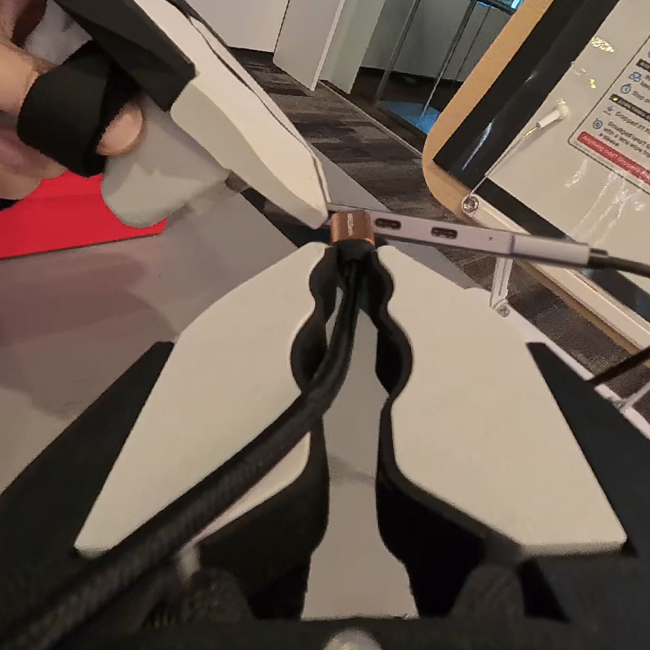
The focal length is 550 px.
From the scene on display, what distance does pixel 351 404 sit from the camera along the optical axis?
40.0 cm

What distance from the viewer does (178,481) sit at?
0.246 ft

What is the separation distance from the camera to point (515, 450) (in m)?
0.08

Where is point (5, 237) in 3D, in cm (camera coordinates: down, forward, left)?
(-6.0, 37.2, 20.8)

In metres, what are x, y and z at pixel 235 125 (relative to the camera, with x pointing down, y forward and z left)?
(-0.057, 0.153, 0.025)

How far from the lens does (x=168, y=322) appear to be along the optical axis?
0.40m

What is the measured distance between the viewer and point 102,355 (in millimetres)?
359

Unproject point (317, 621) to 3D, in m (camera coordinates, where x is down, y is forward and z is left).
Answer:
(0.028, 0.056, 0.000)

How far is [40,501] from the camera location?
0.07 m

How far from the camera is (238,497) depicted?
7.3cm

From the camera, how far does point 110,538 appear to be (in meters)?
0.07

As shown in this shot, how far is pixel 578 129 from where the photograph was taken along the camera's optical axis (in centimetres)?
36.3
